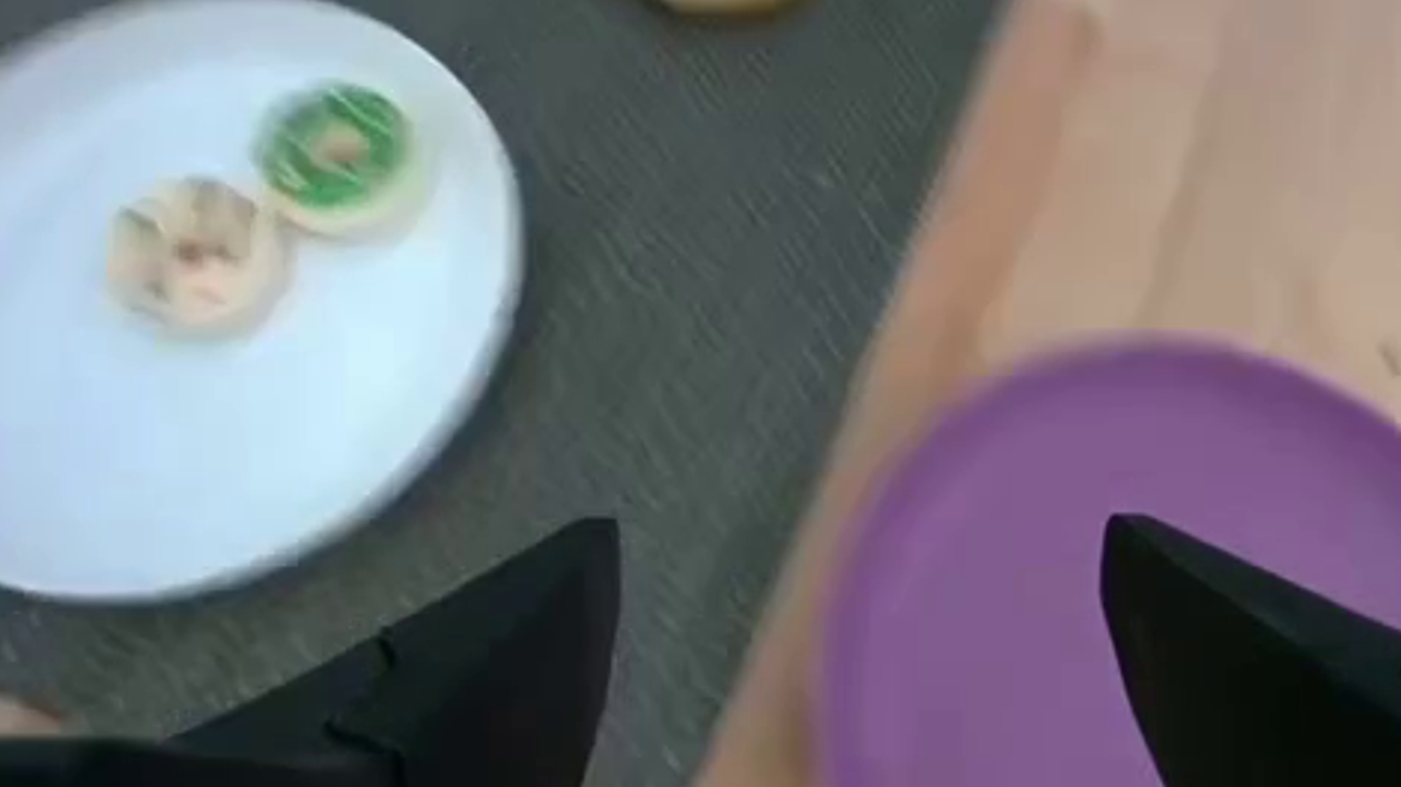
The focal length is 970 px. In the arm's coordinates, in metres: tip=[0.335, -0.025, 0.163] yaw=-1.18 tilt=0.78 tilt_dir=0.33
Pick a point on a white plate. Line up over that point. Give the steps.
White plate: at (108, 460)
Spot straight below the gripper: (789, 727)
Error right in the image ~ -0.196 m
Error up in the image ~ 0.071 m
Image right, in the arm's axes = (cos(yaw), sin(yaw)) = (cos(-1.18), sin(-1.18)) = (0.381, -0.925)
Image up, in the arm's axes = (-sin(yaw), cos(yaw)) = (0.925, 0.381)
Move = error right * image right + error up * image up = -0.196 * (0.381, -0.925) + 0.071 * (0.925, 0.381) = (-0.009, 0.208) m
New position = tip + move = (0.335, -0.025) + (-0.009, 0.208) = (0.326, 0.183) m
Distance to move = sqrt((-0.009)**2 + 0.208**2) = 0.208 m
Lined up before the move (within 0.02 m)? 0.208 >= 0.02, so no
